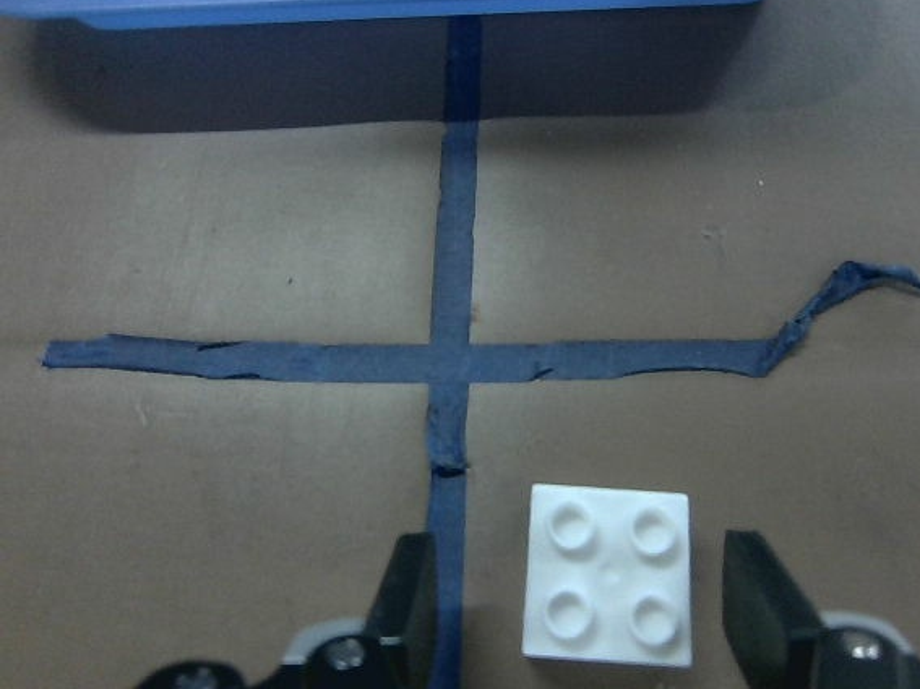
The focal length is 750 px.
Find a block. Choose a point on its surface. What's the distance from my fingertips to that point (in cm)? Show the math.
Where the fingertips would meet: at (578, 571), depth ≈ 16.0 cm
Block: at (610, 550), depth ≈ 14.9 cm
Forward = object depth - fingertip depth = 14.9 - 16.0 = -1.1 cm
Right of the fingertips ≈ 0.6 cm
Down from the fingertips ≈ -0.8 cm
Total distance = sqrt(forward^2 + right^2 + down^2) = sqrt((-1.1)^2 + 0.6^2 + (-0.8)^2) = 1.5 cm
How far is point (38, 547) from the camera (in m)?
0.172
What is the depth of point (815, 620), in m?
0.118
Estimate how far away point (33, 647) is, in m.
0.163
